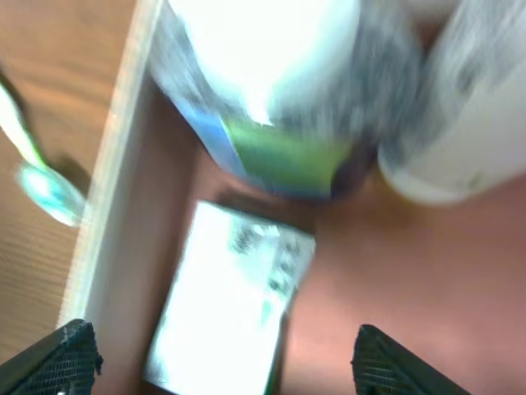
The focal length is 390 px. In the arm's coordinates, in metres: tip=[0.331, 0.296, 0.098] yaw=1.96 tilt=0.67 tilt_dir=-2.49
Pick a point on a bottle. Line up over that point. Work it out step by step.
Bottle: pixel (288, 75)
Going straight down, the gripper lands at: (255, 331)
Offset right in the picture ≈ 0.019 m
Offset up in the picture ≈ 0.062 m
Picture right, in the arm's axes = (cos(yaw), sin(yaw)) = (cos(1.96), sin(1.96)) = (-0.379, 0.925)
Picture up, in the arm's axes = (-sin(yaw), cos(yaw)) = (-0.925, -0.379)
Move = offset right × picture right + offset up × picture up = 0.019 × (-0.379, 0.925) + 0.062 × (-0.925, -0.379) = (-0.065, -0.006) m
New position = tip + move = (0.331, 0.296) + (-0.065, -0.006) = (0.266, 0.290) m
Distance to move = √((-0.065)² + (-0.006)²) = 0.065 m
Lined up already (within 0.02 m)? 0.065 ≥ 0.02, so no
